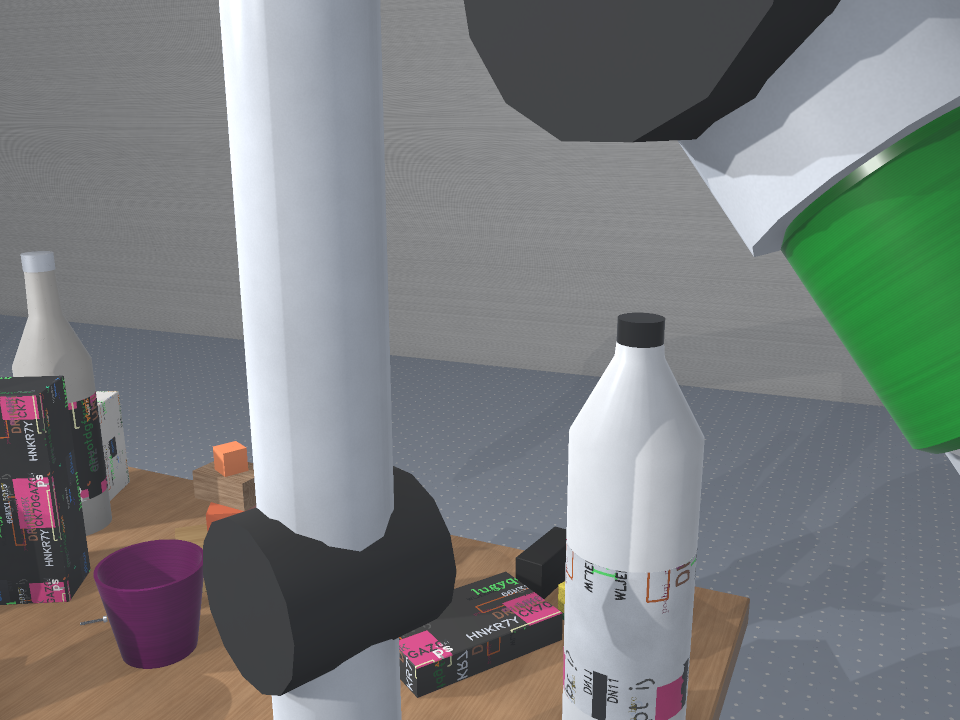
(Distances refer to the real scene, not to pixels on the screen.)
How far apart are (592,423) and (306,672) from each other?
231 millimetres

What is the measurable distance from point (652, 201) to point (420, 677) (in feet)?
10.295

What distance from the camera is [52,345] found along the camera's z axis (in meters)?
0.900

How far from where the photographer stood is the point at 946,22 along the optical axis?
18.3 cm

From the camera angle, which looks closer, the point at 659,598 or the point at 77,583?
the point at 659,598

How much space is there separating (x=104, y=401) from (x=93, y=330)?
407.0 cm

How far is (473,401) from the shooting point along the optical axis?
3553 millimetres

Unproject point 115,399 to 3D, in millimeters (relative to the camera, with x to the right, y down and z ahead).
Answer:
(-432, 47, 1048)

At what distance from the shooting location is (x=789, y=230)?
8.30 inches

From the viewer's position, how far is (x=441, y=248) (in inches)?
157.27

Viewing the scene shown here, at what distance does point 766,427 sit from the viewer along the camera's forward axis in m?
3.247

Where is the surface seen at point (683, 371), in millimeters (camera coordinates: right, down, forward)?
(858, 48, 3730)

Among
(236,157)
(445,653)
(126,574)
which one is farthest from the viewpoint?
(126,574)

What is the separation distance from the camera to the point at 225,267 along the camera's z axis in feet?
14.624

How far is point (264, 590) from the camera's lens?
1.428 ft

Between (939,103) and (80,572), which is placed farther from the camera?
(80,572)

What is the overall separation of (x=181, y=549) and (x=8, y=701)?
0.550 feet
